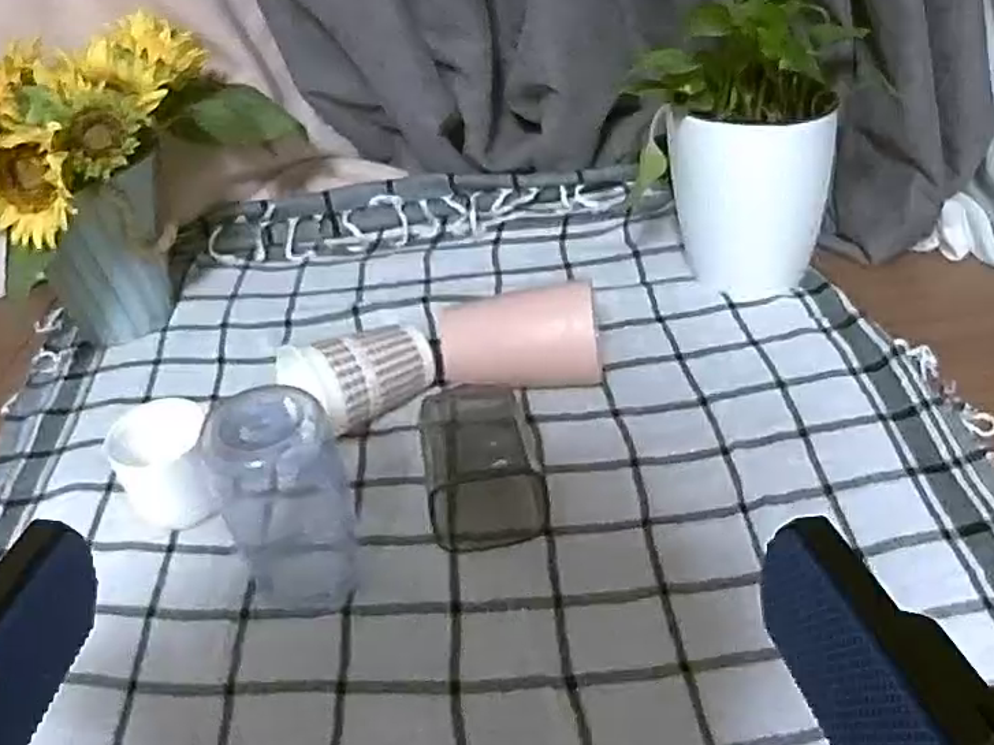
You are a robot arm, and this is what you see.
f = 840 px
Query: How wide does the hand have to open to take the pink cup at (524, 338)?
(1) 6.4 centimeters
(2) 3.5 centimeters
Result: (1) 6.4 centimeters
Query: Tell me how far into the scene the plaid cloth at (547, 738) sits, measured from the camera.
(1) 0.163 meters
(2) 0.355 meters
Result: (2) 0.355 meters
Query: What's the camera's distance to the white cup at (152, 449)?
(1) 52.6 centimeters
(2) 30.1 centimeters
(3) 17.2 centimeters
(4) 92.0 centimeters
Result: (1) 52.6 centimeters
